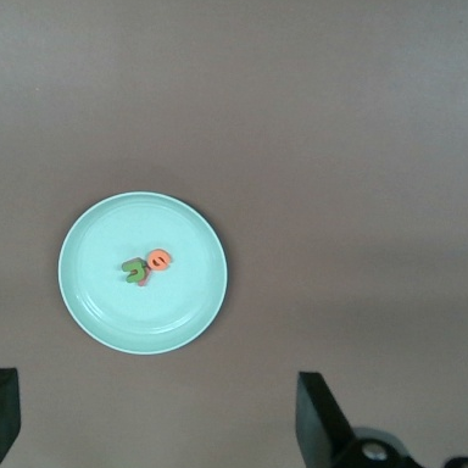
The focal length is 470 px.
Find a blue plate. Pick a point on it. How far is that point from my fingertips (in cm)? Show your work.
Where the fingertips would meet: at (162, 382), depth ≈ 16.4 cm
Blue plate: at (156, 317), depth ≈ 58.6 cm
Forward = object depth - fingertip depth = 58.6 - 16.4 = 42.2 cm
Right of the fingertips ≈ -3.5 cm
Down from the fingertips ≈ 7.3 cm
Distance = sqrt(forward^2 + right^2 + down^2) = sqrt(42.2^2 + (-3.5)^2 + 7.3^2) = 43.0 cm
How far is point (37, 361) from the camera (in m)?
0.607
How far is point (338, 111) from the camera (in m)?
0.536
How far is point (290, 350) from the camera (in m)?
0.589
